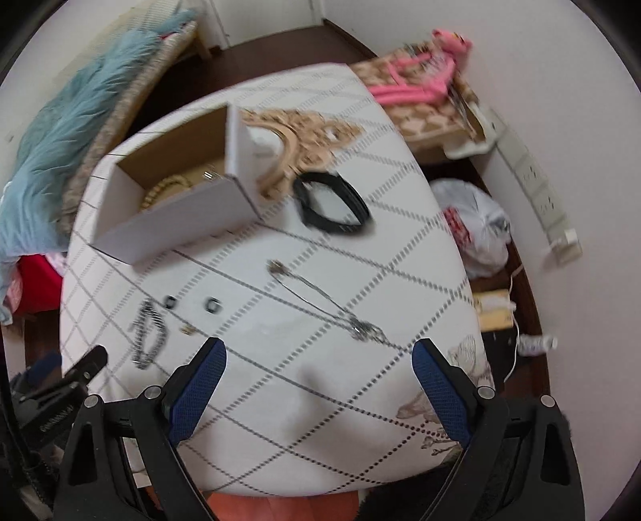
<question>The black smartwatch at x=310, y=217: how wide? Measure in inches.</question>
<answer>2.3 in</answer>
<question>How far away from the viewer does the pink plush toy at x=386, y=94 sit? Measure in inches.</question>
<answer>22.6 in</answer>
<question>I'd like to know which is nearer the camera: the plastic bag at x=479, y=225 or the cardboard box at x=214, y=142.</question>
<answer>the cardboard box</answer>
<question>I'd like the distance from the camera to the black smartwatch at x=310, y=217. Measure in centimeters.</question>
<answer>20.6 cm</answer>
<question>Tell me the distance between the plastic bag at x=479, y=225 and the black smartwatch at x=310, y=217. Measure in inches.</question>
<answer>18.5 in</answer>
